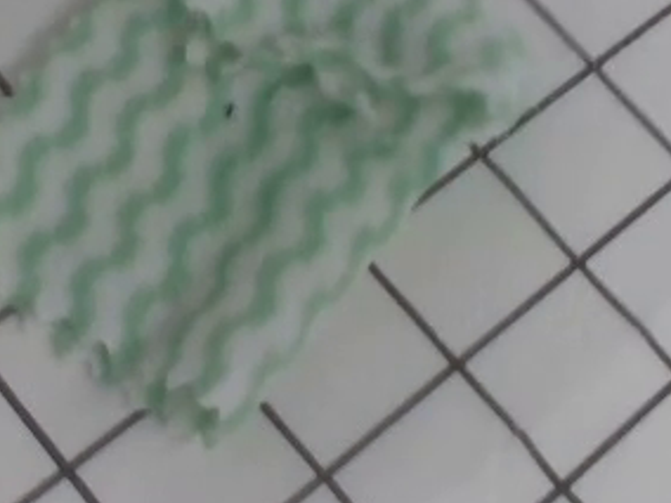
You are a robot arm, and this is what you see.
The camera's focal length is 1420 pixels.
Please report the distance between the lens and the point at (473, 190). A rough figure will do.

Its depth is about 0.39 m.

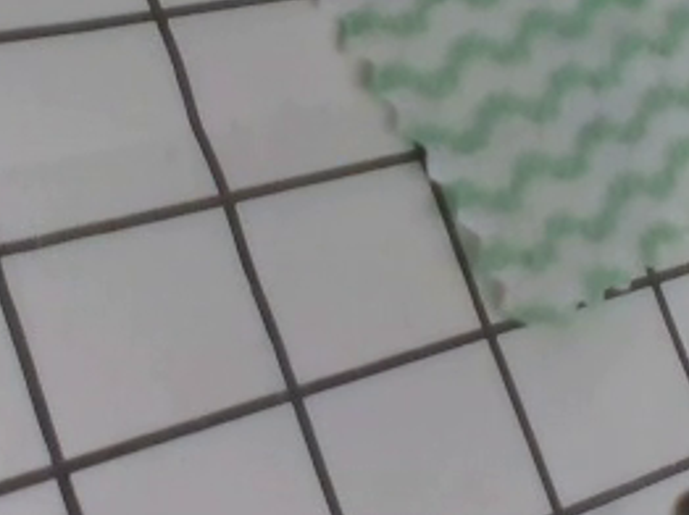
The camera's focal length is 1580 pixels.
Please report the distance between the lens and the point at (24, 290). A rough figure will do.

Its depth is about 0.28 m.

